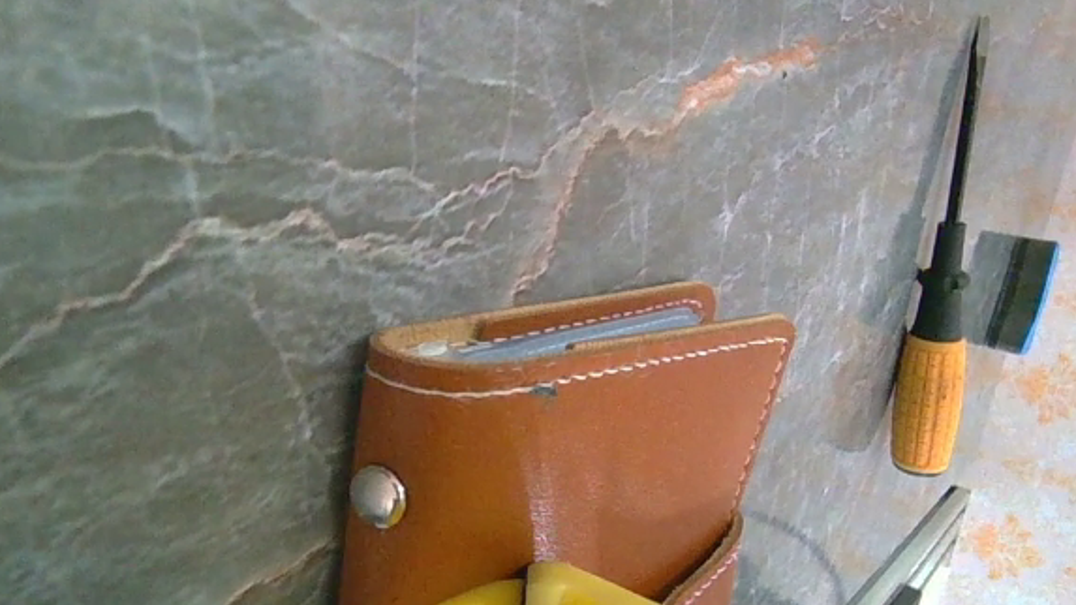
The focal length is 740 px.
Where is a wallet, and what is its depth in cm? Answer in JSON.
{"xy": [584, 431], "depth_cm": 8.7}
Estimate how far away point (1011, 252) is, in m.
0.438
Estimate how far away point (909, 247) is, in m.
0.244
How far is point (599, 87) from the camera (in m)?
0.096
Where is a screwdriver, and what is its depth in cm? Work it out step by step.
Position in the image: (930, 384)
Edge pixels: (919, 474), (975, 23)
Size in pixels = √((975 - 919)² + (474 - 23)²) = 454 px
Actual size ≈ 15.8 cm
Distance = focal length · actual size / size in pixels = 740 · 15.8 / 454 = 25.8 cm
